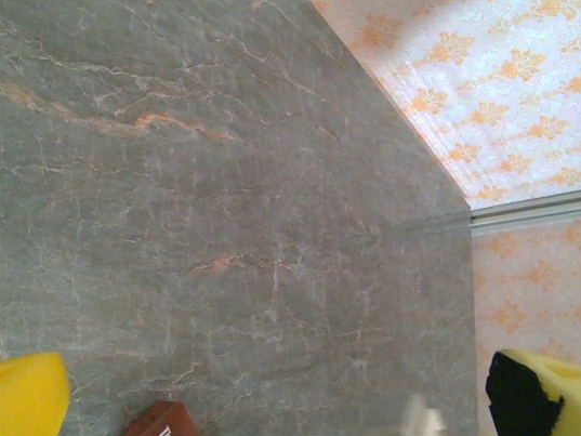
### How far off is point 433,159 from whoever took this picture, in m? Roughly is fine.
Around 0.72 m

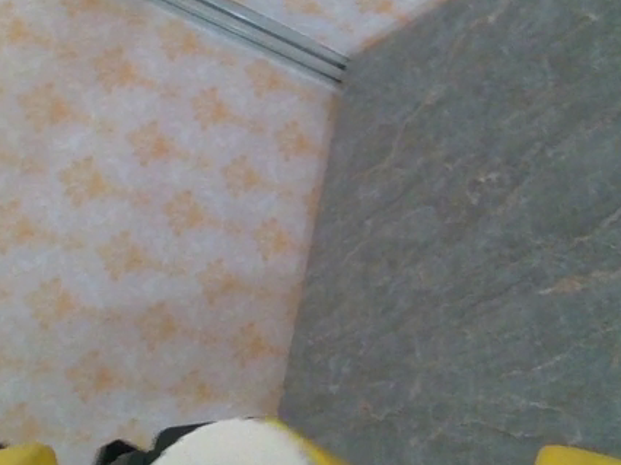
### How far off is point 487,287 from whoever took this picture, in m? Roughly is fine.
Around 0.46 m

